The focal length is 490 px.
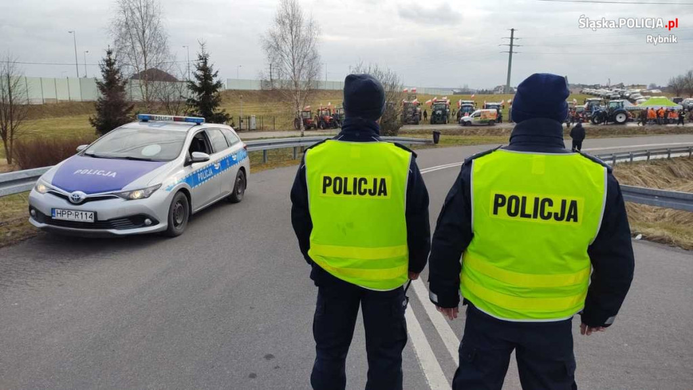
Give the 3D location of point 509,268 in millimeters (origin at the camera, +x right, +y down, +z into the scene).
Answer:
(748, 336, 2264)

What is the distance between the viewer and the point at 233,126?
42406 mm

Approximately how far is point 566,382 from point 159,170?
244 inches

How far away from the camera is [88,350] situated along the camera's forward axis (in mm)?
3797

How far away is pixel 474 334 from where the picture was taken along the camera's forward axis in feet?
7.68

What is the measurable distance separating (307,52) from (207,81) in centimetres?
968

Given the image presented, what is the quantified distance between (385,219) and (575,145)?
23707mm

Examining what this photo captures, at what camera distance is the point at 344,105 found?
283 centimetres

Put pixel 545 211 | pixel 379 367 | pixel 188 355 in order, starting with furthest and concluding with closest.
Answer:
pixel 188 355
pixel 379 367
pixel 545 211

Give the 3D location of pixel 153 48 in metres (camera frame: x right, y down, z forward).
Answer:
(-11.55, -8.76, 29.56)

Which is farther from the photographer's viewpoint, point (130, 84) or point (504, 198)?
point (130, 84)

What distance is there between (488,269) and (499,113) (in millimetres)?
48772

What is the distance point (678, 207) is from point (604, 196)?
761cm

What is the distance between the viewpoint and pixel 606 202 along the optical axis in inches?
87.0

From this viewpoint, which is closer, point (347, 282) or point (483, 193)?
point (483, 193)

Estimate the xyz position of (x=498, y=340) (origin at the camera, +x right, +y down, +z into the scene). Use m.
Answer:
(0.70, 0.67, 2.27)

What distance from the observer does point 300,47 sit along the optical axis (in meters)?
35.8

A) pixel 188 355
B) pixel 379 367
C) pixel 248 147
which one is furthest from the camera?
pixel 248 147

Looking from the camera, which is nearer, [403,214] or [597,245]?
[597,245]

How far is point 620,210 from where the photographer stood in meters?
2.22

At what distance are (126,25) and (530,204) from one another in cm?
3163

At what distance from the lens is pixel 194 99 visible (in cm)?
2906

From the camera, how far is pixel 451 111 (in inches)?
2645
